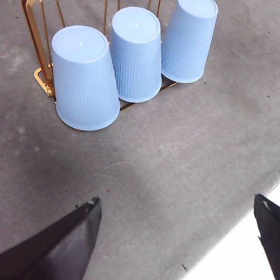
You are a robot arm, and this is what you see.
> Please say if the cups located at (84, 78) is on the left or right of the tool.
left
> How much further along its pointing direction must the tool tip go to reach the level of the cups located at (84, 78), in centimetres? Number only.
18
